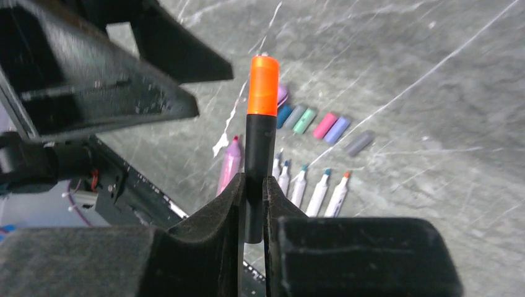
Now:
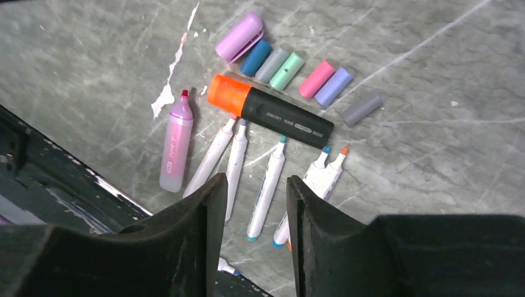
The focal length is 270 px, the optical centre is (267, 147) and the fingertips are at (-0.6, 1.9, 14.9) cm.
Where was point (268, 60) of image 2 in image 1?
[291, 114]
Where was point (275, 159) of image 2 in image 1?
[298, 183]
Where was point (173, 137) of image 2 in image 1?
[226, 169]
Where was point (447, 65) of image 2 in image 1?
[415, 112]
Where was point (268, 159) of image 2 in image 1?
[294, 184]
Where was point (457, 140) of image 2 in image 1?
[433, 165]
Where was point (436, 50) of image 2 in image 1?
[405, 102]
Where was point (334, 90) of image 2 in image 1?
[336, 132]
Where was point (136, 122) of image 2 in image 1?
[201, 160]
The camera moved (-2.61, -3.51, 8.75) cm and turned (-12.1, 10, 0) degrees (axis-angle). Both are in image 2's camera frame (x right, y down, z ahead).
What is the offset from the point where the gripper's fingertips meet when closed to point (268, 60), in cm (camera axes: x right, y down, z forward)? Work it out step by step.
Same point in image 1: (291, 114)
Lens distortion: small
Corrected for the turn = (291, 114) rotated by (12.1, -10, 0) degrees = (244, 54)
Shift in x = 244 - 268 = -24 px
Pixels from centre = 244 - 267 = -23 px
Depth = (focal length * move right - pixels from centre * move ahead) / shift = (270 * (-2.61) - (-23) * 8.75) / (-24) = (-704.7 - (-201.25)) / (-24) = -503.45 / (-24) = 21.0 cm
Right of the camera = (x - centre x) * depth / focal length = (268 - 267) * 21.0 / 270 = 0.1 cm
Down from the camera = (y - centre y) * depth / focal length = (60 - 147) * 21.0 / 270 = -6.8 cm
From the fingertips = (right, down, depth) - fingertips = (0.1, -6.8, 21.0) - (-0.6, 1.9, 14.9) = (0.7, -8.7, 6.1) cm
Between the fingers? no
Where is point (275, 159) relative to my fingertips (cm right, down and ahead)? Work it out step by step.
Same point in image 1: (298, 183)
Lens distortion: small
Corrected for the turn = (298, 183) rotated by (12.1, -10, 0) degrees = (251, 126)
Shift in y = 126 - 159 = -33 px
Pixels from centre = 126 - 147 = -21 px
Depth = (focal length * move down - pixels from centre * move ahead) / shift = (270 * (-3.51) - (-21) * 8.75) / (-33) = (-947.7 - (-183.75)) / (-33) = -763.95 / (-33) = 23.2 cm
Right of the camera = (x - centre x) * depth / focal length = (275 - 267) * 23.2 / 270 = 0.7 cm
Down from the camera = (y - centre y) * depth / focal length = (159 - 147) * 23.2 / 270 = 1.0 cm
From the fingertips = (right, down, depth) - fingertips = (0.7, 1.0, 23.2) - (-0.6, 1.9, 14.9) = (1.3, -0.9, 8.3) cm
Between the fingers? no
